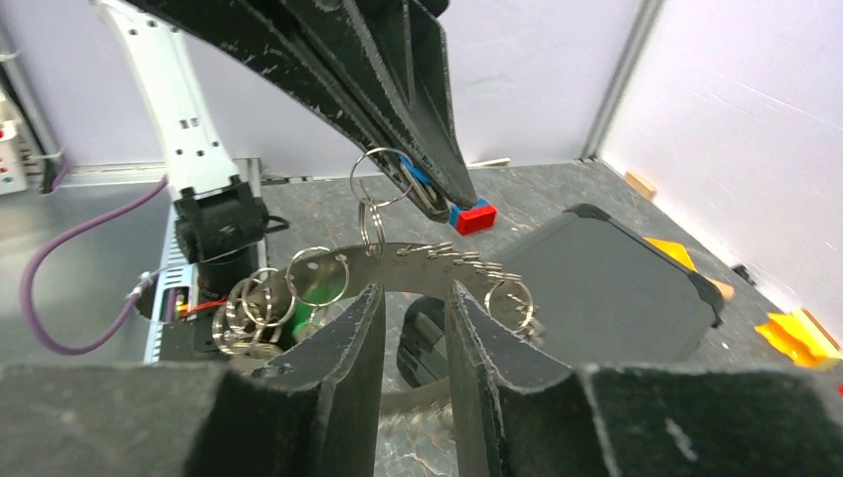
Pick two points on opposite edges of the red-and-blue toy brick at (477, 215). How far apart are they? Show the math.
Real size ≈ 7.3 cm
Edge pixels: (449, 222), (495, 212)
Size in the image = √((495 − 449)² + (222 − 212)²) = 47 px
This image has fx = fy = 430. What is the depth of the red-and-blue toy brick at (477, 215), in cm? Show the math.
Depth = focal length × real size ÷ size in the image = 430 × 7.3 ÷ 47 = 66.8 cm
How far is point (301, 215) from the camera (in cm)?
66.1
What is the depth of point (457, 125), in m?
0.85
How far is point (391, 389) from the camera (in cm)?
44.9
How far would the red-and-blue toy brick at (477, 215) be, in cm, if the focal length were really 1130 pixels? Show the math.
Depth = focal length × real size ÷ size in the image = 1130 × 7.3 ÷ 47 = 175.5 cm
